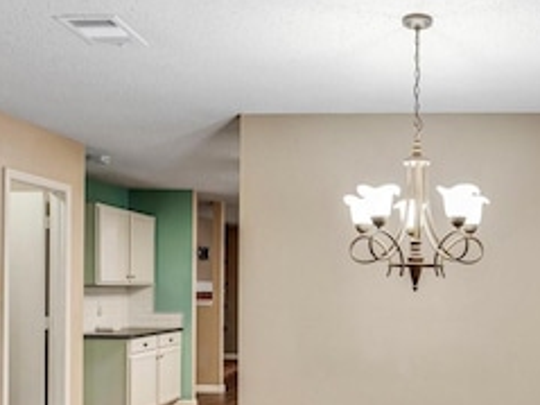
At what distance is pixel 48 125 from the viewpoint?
5.20 metres

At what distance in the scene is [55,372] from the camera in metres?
5.50

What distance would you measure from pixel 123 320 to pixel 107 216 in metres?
1.37

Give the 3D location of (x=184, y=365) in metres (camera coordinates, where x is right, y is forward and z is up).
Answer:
(-0.93, 8.01, -1.85)

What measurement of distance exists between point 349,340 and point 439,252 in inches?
55.9

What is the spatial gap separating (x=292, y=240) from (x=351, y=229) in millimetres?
375

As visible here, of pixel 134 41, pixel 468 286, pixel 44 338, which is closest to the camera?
pixel 134 41

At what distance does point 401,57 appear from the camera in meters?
3.30

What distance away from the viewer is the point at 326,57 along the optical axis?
338 cm

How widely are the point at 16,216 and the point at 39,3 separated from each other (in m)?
3.14

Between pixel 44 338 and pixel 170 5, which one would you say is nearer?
pixel 170 5

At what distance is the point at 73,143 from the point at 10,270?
1069 millimetres

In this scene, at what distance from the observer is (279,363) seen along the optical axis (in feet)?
14.3

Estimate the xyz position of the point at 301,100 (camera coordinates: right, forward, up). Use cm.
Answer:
(21, 416, 57)

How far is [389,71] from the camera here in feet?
11.6

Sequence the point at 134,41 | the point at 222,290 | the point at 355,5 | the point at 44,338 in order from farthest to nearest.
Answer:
the point at 222,290, the point at 44,338, the point at 134,41, the point at 355,5

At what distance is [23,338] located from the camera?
18.4 feet

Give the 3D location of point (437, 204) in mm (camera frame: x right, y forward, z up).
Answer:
(1046, 4249, -13)

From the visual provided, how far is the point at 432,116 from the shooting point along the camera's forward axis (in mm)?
4304

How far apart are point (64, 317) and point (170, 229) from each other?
277 cm

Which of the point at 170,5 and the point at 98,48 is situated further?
the point at 98,48

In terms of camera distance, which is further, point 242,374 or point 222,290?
point 222,290

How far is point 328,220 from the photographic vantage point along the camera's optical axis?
14.3ft
